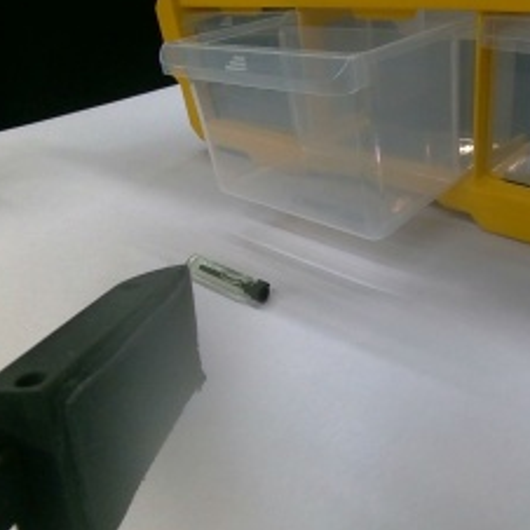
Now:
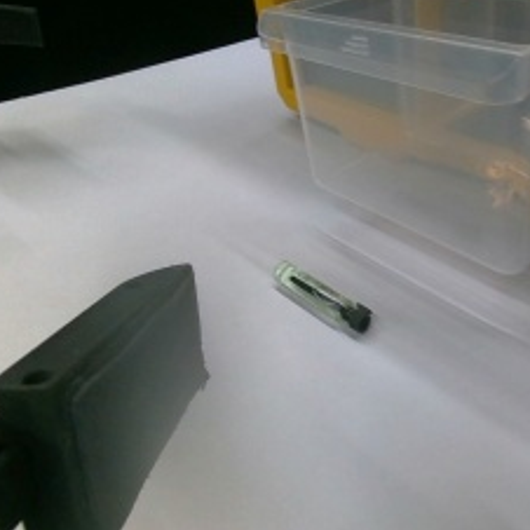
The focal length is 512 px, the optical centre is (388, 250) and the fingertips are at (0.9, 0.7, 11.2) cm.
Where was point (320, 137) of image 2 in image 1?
[229, 159]
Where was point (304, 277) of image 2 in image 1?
[212, 264]
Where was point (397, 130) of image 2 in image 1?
[293, 146]
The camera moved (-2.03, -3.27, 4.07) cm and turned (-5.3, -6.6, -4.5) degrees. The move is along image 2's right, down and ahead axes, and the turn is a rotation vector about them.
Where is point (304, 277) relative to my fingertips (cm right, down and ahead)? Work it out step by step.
Same point in image 1: (212, 264)
Lens distortion: small
With the camera's turn undone = (212, 264) rotated by (5.3, 6.6, 4.5) degrees = (277, 206)
Parallax in y = 206 - 277 = -71 px
Pixels from centre = 206 - 250 = -44 px
Depth = (focal length * move down - pixels from centre * move ahead) / parallax = (512 * (-3.27) - (-44) * 4.07) / (-71) = (-1674.24 - (-179.08)) / (-71) = -1495.16 / (-71) = 21.1 cm
Right of the camera = (x - centre x) * depth / focal length = (304 - 388) * 21.1 / 512 = -3.5 cm
Down from the camera = (y - centre y) * depth / focal length = (277 - 250) * 21.1 / 512 = 1.1 cm
Offset = (right, down, depth) - fingertips = (-3.5, 1.1, 21.1) - (0.9, 0.7, 11.2) = (-4.4, 0.4, 9.9) cm
Between the fingers? no
